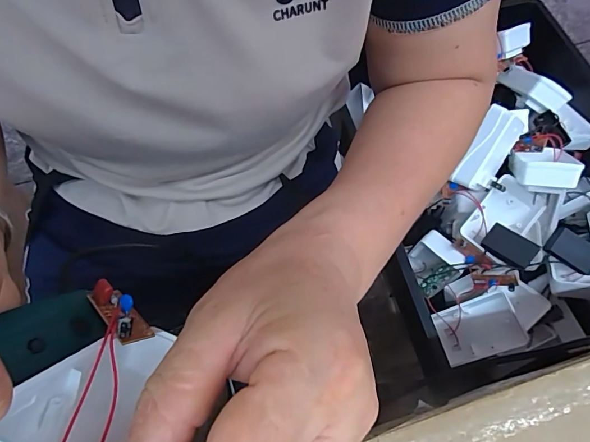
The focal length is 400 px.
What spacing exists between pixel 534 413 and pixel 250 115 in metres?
0.224

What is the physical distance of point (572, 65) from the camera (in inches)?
21.22

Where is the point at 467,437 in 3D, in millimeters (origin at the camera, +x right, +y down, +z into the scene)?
(87, 109, 200)

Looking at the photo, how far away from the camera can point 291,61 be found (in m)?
0.222

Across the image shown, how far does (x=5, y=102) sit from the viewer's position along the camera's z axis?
210 millimetres

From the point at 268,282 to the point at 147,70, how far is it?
0.145m

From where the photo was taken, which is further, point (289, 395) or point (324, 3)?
point (324, 3)

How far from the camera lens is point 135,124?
0.753ft

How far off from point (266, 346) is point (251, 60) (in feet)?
0.521

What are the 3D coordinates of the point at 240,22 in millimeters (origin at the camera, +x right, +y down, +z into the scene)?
(-27, -100, 199)

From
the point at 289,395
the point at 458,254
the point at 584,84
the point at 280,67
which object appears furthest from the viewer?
the point at 584,84

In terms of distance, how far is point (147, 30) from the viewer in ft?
0.658

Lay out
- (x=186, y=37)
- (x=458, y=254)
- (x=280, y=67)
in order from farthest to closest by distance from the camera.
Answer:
(x=458, y=254) > (x=280, y=67) > (x=186, y=37)

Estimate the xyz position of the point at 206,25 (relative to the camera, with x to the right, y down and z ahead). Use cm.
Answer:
(-4.4, -9.7, 19.8)

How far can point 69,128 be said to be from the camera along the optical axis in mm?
229

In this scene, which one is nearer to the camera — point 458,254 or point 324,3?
point 324,3

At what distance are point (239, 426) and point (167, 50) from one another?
182 millimetres

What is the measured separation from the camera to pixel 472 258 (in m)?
0.425

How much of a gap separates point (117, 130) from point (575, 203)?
500mm

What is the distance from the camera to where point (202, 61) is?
0.209 meters

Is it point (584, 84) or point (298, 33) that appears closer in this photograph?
point (298, 33)

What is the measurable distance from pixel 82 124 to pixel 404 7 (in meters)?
0.194

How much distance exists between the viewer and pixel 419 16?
220mm
